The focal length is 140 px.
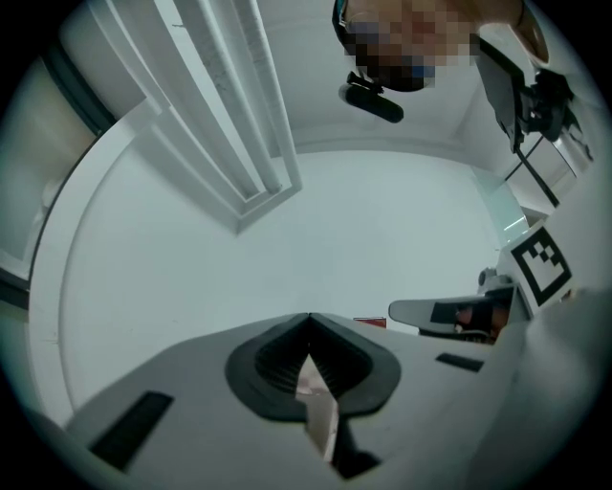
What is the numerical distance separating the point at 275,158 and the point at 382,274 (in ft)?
4.365

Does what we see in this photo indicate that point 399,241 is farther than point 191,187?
Yes

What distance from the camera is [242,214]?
3.457 ft

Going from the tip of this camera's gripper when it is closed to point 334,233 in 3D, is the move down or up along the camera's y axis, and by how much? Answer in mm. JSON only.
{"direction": "up", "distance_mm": 132}

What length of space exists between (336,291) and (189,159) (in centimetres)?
106.4

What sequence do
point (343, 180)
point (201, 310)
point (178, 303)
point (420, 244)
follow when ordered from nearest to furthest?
point (178, 303), point (201, 310), point (420, 244), point (343, 180)

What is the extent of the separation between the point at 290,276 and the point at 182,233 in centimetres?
62.8

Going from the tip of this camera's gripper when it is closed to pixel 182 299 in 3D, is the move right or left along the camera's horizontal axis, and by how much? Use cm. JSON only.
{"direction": "left", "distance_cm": 60.5}

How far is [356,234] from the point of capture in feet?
2.985

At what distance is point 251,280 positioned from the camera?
0.875 metres

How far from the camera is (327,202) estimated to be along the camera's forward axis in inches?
39.95

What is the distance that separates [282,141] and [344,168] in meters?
0.618

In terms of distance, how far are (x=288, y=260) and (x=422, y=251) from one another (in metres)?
0.900

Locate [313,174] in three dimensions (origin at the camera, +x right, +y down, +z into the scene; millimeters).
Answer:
(56, -593, 1123)

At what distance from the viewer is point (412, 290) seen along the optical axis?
0.748 metres

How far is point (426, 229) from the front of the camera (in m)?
0.867

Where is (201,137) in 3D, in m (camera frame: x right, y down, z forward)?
(-0.577, -0.599, 0.575)

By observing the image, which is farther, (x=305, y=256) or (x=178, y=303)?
(x=305, y=256)

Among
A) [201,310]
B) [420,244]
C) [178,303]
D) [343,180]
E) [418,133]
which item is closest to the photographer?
[178,303]

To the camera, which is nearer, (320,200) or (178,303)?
(178,303)

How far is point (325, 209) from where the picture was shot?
3.268 ft

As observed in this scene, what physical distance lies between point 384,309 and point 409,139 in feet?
6.878

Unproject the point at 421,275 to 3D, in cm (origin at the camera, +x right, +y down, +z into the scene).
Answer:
(73.4, 18.6, 77.1)

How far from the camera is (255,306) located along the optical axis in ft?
2.683

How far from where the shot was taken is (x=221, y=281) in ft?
2.781

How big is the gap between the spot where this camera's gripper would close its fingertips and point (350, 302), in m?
0.760

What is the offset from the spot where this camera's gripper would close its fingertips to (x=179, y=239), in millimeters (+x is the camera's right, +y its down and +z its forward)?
(-599, -83, 434)
